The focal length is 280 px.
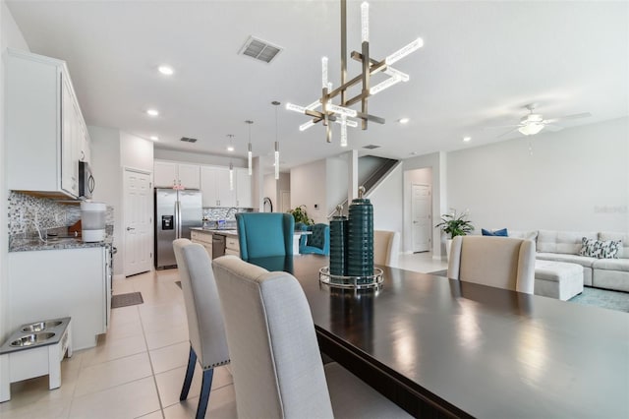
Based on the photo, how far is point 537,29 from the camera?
7.85 feet

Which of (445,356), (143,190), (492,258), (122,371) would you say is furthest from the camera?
(143,190)

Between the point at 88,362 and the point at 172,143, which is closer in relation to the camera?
the point at 88,362

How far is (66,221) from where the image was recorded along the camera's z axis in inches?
156

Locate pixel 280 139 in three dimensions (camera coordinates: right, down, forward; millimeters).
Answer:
(-693, -1436, 5758)

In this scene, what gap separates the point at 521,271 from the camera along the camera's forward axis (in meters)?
1.51

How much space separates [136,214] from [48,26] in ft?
12.0

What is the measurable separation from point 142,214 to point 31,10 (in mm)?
3972

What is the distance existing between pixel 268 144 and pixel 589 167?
19.9ft

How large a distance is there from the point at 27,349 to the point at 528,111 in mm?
6163

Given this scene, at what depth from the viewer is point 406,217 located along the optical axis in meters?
8.23

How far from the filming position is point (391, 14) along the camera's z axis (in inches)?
85.4

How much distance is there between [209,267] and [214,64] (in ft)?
7.76

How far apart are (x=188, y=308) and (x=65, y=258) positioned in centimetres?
150

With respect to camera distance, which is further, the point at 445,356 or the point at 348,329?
the point at 348,329

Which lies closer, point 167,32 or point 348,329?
point 348,329

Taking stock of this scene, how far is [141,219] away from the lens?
5.54 m

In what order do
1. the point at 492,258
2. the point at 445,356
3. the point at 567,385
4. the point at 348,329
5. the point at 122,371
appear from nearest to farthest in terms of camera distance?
1. the point at 567,385
2. the point at 445,356
3. the point at 348,329
4. the point at 492,258
5. the point at 122,371

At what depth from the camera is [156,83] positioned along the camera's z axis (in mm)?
3301

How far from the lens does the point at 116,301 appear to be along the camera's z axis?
12.2ft

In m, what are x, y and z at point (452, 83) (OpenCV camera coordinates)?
(1.65, -1.51, 3.37)

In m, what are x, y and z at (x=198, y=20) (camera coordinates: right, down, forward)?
(-0.93, -1.51, 2.25)

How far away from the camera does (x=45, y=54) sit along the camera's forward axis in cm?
278
